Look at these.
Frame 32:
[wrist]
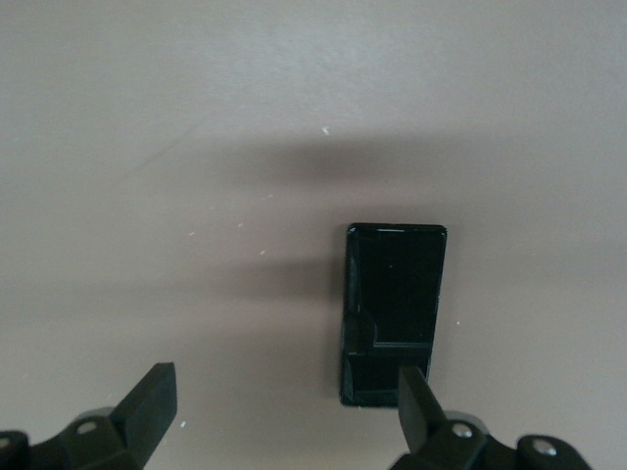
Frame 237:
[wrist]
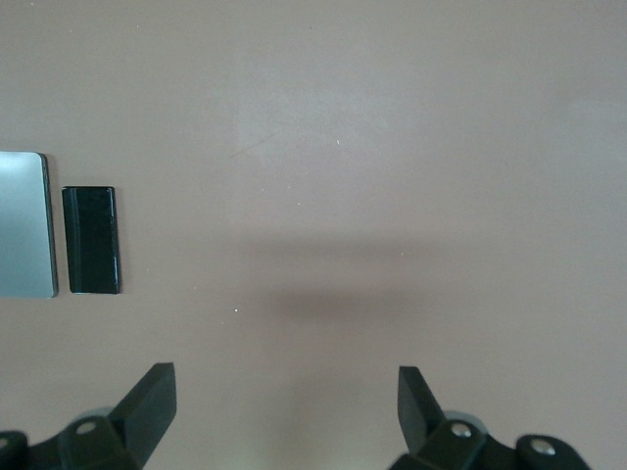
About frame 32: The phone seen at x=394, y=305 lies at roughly eleven inches from the camera.
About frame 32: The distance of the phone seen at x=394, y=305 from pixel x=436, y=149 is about five inches.
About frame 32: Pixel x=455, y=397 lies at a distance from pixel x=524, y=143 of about eight inches.
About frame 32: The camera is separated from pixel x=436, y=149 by ten inches.
